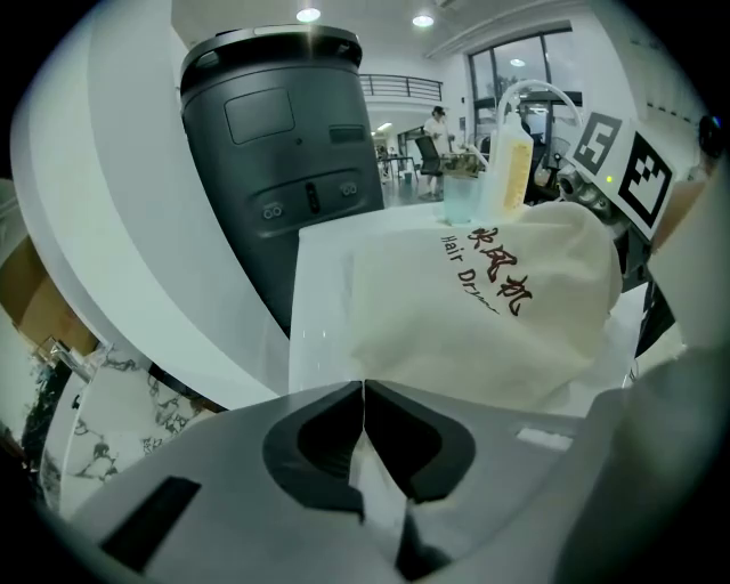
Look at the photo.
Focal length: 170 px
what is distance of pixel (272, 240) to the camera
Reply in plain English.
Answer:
Measured from the camera, pixel (272, 240) is 0.436 m away.
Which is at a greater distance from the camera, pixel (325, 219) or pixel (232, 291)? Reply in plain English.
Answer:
Comparing how far pixel (325, 219) and pixel (232, 291) are from the camera, the farther is pixel (325, 219).
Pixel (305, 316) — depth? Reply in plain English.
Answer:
The distance from the camera to pixel (305, 316) is 0.177 m.
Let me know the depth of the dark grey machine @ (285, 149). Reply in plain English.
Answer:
Looking through the camera, the dark grey machine @ (285, 149) is about 0.332 m away.
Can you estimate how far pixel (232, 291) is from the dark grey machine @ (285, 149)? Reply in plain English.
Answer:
As the crow flies, the dark grey machine @ (285, 149) to pixel (232, 291) is 0.367 m.
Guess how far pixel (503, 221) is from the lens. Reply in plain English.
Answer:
Pixel (503, 221) lies at roughly 0.355 m from the camera.
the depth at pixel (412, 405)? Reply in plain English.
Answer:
Pixel (412, 405) lies at roughly 0.073 m from the camera.
